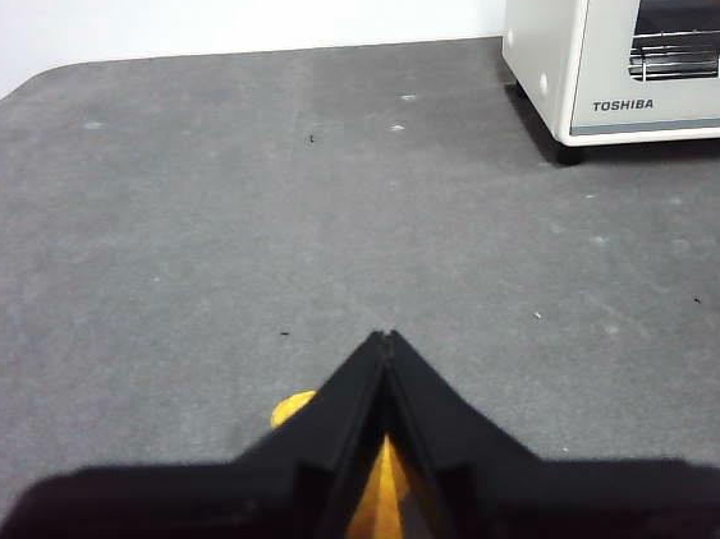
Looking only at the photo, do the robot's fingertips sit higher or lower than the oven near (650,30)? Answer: lower
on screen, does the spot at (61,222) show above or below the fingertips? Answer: above
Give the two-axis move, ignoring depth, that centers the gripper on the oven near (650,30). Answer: right 165 mm, up 63 mm
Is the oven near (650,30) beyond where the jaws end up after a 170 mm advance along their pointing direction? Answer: yes
